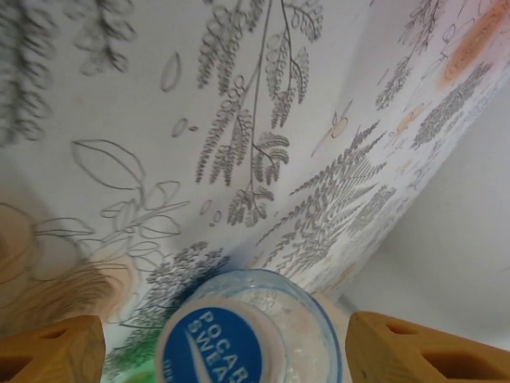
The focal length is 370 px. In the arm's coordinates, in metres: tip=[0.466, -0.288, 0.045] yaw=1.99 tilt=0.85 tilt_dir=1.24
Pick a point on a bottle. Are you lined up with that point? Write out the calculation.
Bottle: at (248, 349)
Where the gripper would land if lowered straight down: (224, 329)
Gap right in the picture ≈ 0.000 m
Gap up in the picture ≈ 0.005 m (measured in the arm's xy plane; from this camera angle, the point appears below the landing spot)
Picture right, in the arm's axes = (cos(yaw), sin(yaw)) = (cos(1.99), sin(1.99)) = (-0.407, 0.913)
Picture up, in the arm's axes = (-sin(yaw), cos(yaw)) = (-0.913, -0.407)
Move = gap right × picture right + gap up × picture up = 0.000 × (-0.407, 0.913) + 0.005 × (-0.913, -0.407) = (-0.005, -0.002) m
Target = tip + move = (0.466, -0.288) + (-0.005, -0.002) = (0.461, -0.290) m
Distance to move = √((-0.005)² + (-0.002)²) = 0.005 m
Lined up (within 0.02 m)? 0.005 < 0.02, so yes
